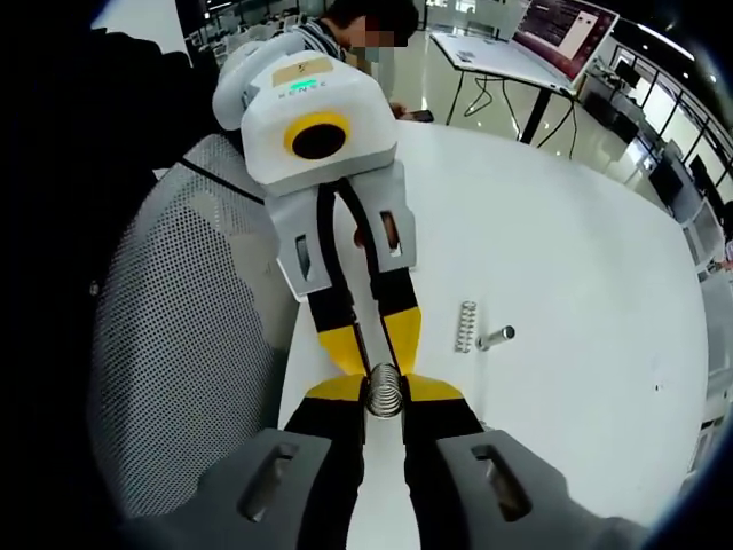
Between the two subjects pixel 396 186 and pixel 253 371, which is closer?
pixel 396 186

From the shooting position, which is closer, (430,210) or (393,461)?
(393,461)

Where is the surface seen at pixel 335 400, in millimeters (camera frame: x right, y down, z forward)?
(-16, 50, 83)

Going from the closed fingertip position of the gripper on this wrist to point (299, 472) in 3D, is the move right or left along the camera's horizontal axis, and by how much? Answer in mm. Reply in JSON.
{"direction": "left", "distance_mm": 22}

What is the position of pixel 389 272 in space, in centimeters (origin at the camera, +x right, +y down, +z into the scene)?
(0.8, 0.0, 13.1)

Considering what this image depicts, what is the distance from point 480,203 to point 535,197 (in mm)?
110

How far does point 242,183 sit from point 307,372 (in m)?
0.191

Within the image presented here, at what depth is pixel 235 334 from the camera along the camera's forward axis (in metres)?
0.194

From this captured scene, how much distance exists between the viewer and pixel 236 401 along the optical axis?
18.0 centimetres

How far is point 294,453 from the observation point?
0.051 metres

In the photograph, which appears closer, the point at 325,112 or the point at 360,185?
the point at 325,112

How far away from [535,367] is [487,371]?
0.061 m

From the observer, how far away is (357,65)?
136.5 centimetres

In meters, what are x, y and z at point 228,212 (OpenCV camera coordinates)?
(-0.131, -0.052, 0.183)

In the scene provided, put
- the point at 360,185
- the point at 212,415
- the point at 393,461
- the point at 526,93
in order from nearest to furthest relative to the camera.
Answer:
the point at 360,185 < the point at 212,415 < the point at 393,461 < the point at 526,93

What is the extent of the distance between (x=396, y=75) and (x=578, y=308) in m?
2.678

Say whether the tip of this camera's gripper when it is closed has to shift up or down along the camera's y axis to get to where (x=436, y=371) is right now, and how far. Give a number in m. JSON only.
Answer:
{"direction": "down", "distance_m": 0.034}

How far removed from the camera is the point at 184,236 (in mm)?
145

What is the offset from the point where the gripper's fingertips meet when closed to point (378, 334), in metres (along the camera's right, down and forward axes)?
(-0.001, -0.001, 0.106)

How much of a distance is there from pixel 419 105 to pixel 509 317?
6.930 feet

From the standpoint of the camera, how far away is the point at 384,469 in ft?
0.558

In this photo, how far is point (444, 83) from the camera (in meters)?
1.884

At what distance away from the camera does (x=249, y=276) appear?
0.212 meters

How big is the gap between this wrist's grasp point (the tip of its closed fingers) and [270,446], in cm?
8.4

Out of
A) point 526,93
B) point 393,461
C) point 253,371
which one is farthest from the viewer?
point 526,93

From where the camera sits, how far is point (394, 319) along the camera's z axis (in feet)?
0.421

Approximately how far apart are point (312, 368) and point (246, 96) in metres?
0.223
